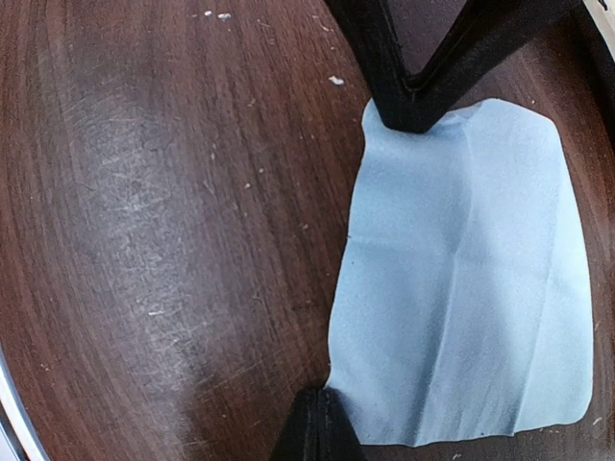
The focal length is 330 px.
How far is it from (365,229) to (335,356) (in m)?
0.041

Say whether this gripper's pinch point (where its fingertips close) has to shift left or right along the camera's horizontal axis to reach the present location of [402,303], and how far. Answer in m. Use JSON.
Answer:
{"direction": "right", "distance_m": 0.027}

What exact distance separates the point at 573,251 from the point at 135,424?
0.609 feet

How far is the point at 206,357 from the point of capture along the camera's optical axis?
3.59 inches

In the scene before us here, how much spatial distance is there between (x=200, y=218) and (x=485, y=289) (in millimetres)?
100

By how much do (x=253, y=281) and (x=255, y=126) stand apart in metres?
0.049

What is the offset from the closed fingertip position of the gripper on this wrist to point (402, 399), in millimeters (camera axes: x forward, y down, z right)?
(5, 3, 29)

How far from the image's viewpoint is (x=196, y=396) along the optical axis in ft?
0.293

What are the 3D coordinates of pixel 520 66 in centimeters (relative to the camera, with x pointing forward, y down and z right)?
(12.0, -7.7, 9.9)

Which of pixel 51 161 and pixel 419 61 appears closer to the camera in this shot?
pixel 51 161

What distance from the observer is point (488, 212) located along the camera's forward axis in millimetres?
107

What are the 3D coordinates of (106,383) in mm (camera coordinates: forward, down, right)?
(85, 52, -69)

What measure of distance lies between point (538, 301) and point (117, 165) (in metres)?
0.163

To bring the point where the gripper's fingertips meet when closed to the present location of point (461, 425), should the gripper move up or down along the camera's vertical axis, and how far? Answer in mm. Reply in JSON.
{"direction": "down", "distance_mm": 21}

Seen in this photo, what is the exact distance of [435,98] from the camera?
0.276 ft

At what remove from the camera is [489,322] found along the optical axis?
104 millimetres

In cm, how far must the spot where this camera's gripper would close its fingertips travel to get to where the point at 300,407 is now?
1.6

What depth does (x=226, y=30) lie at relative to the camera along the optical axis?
0.102 meters

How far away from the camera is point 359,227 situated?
0.331ft

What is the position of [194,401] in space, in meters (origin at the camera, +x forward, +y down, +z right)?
(0.089, 0.055, -0.037)

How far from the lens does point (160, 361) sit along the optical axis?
89 millimetres

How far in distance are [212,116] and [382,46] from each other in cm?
5.7

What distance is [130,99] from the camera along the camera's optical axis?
95mm
